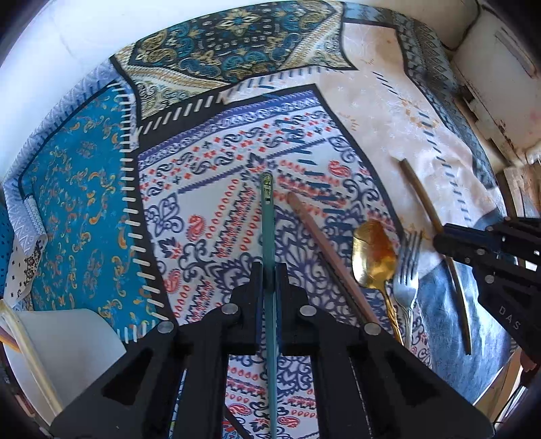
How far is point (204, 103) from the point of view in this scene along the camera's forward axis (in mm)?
154

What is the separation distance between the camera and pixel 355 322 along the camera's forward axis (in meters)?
0.12

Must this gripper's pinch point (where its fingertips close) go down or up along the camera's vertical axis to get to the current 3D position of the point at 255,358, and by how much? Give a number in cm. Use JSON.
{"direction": "down", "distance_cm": 5.8}

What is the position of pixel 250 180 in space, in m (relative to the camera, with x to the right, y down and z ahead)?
(-0.014, -0.025, 0.138)

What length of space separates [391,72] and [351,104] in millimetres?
108

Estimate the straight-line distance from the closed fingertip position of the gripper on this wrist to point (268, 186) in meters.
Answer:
0.06

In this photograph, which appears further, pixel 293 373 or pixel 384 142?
pixel 384 142

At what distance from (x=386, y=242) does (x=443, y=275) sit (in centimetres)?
7.1

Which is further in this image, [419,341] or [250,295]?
[419,341]

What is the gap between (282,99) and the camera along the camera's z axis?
0.15m

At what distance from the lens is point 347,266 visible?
126 millimetres

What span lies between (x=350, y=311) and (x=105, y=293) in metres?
0.18

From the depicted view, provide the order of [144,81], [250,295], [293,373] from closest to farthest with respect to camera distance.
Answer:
[250,295] < [293,373] < [144,81]

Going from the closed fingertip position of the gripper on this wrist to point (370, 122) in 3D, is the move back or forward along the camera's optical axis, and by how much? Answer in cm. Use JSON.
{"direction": "forward", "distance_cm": 2.0}

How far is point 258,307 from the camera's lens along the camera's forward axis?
3.23 inches

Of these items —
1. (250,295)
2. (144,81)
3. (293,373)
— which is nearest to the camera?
(250,295)

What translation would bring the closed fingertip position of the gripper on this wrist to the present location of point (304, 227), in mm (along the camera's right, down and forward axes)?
(21, -29, 1)

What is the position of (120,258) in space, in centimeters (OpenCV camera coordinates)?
(-11.4, 3.1, 12.5)

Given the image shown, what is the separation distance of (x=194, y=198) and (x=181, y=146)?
47mm

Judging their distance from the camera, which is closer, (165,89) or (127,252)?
(127,252)

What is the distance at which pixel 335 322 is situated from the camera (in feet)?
0.23

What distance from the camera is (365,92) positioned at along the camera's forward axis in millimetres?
159

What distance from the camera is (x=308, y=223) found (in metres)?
0.13

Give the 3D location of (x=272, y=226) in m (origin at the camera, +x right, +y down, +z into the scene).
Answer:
(0.001, 0.005, 0.125)

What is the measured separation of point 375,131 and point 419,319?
15.8 cm

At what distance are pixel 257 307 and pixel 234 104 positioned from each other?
15.2 centimetres

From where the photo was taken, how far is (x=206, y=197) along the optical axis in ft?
0.45
